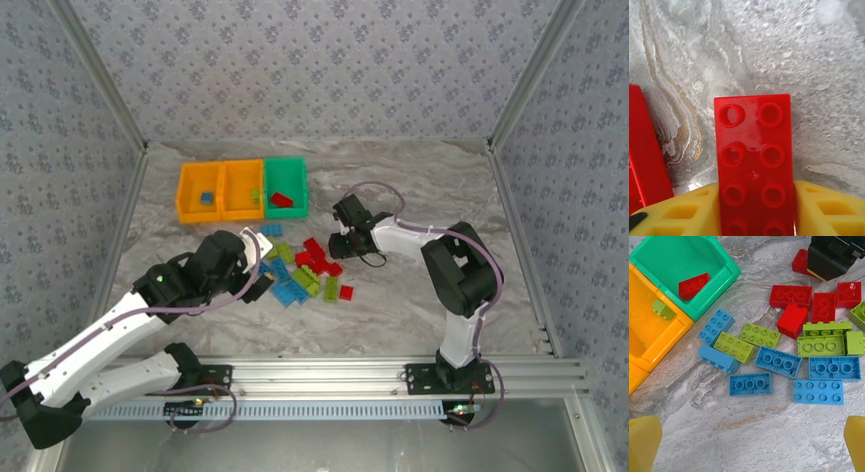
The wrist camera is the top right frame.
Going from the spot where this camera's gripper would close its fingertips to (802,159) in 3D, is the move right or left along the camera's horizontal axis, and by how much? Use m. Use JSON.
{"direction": "right", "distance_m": 0.022}

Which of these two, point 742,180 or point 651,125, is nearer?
point 742,180

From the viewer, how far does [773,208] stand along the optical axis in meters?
0.079

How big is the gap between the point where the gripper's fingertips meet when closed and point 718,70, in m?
0.064

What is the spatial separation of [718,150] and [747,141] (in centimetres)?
1.3

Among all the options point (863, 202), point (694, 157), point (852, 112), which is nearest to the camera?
point (863, 202)

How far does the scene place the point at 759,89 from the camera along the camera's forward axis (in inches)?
3.76

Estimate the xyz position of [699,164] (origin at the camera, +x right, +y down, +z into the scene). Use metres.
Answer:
(-0.026, 0.025, 0.106)

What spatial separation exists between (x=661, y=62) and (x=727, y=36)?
1.59 inches

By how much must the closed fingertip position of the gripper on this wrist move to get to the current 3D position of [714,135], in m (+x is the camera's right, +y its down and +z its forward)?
(-0.023, -0.026, 0.010)

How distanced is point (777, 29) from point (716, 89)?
0.042 metres

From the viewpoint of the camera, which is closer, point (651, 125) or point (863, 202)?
point (863, 202)

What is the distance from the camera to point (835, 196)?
71 millimetres

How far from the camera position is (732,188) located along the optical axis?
0.081 meters

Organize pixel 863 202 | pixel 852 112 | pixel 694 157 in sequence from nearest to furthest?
pixel 863 202, pixel 852 112, pixel 694 157

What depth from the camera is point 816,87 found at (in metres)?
0.089

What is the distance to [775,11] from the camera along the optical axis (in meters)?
0.091

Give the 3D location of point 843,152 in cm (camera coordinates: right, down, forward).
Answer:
(4.6, 1.6, 8.8)

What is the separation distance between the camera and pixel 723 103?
8.0cm

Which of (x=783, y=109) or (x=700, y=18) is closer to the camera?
(x=783, y=109)

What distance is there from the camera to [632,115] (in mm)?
93

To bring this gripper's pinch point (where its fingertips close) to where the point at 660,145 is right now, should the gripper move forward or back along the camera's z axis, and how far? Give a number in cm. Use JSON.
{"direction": "forward", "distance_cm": 1.8}

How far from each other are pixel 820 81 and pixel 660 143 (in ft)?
0.302

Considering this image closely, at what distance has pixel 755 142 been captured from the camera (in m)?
0.078

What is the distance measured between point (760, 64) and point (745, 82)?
1.2 centimetres

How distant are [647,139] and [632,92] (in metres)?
0.024

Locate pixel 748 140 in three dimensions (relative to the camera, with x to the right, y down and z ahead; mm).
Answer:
(1, 9, 79)
